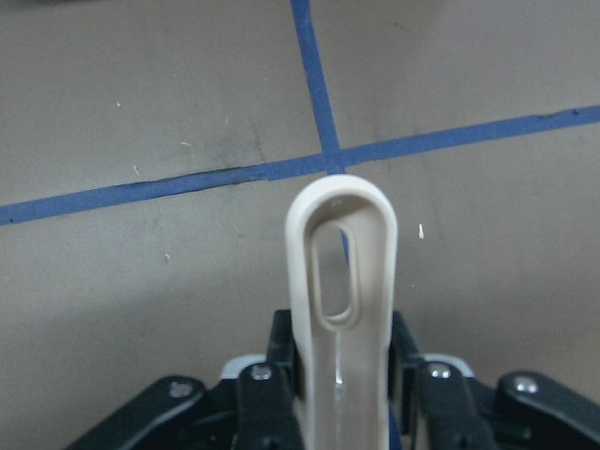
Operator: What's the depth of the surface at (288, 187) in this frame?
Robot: 24.0 centimetres
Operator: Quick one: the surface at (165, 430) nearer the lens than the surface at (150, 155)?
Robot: Yes
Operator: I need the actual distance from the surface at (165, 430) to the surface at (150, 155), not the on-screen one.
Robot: 17.2 centimetres
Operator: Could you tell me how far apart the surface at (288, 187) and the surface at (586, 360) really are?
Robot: 18.9 centimetres
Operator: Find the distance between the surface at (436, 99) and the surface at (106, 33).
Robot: 18.4 centimetres
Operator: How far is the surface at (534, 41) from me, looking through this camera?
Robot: 25.7 centimetres
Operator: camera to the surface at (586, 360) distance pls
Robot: 24.2 centimetres
